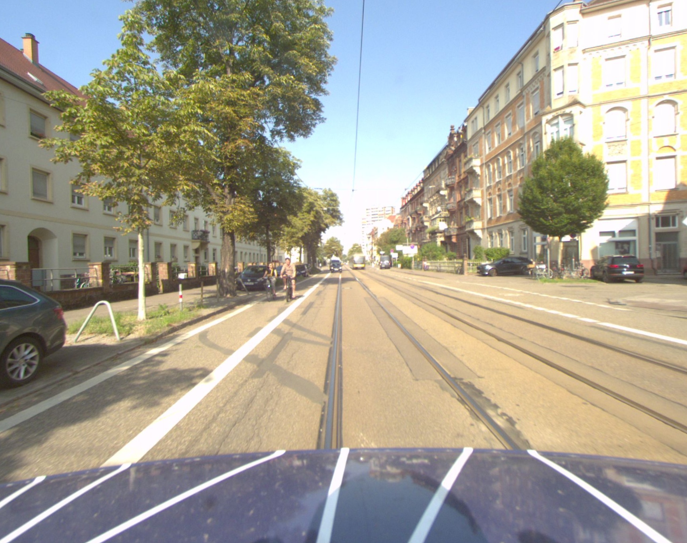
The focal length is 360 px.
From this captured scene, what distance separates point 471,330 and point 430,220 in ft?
205

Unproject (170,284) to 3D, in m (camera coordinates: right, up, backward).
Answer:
(-9.12, -0.70, -19.31)

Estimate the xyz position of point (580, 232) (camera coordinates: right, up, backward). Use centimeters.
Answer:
(1475, 241, -2252)

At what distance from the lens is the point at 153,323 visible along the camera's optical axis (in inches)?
376

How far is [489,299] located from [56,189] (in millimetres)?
22336

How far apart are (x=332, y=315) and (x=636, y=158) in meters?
27.2

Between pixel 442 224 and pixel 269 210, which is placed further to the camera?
pixel 442 224

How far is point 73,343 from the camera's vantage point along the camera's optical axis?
7455mm

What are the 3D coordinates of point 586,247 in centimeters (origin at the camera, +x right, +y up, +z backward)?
(1817, 183, -2703)

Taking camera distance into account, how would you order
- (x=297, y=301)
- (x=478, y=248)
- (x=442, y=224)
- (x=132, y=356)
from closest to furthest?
(x=132, y=356) → (x=297, y=301) → (x=478, y=248) → (x=442, y=224)

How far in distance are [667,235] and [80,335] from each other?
33622 millimetres

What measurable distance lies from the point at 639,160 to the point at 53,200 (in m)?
37.0

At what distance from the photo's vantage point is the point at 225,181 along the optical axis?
14975mm

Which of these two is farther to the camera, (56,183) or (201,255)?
(201,255)

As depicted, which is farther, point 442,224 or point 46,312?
point 442,224

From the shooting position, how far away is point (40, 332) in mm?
5277

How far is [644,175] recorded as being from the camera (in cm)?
2542

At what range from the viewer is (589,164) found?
21.1 m

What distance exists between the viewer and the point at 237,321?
10.7 metres

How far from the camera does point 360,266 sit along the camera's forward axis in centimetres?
7237

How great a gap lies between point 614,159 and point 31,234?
120ft

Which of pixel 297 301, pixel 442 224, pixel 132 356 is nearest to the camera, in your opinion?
pixel 132 356

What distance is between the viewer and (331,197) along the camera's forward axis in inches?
2207
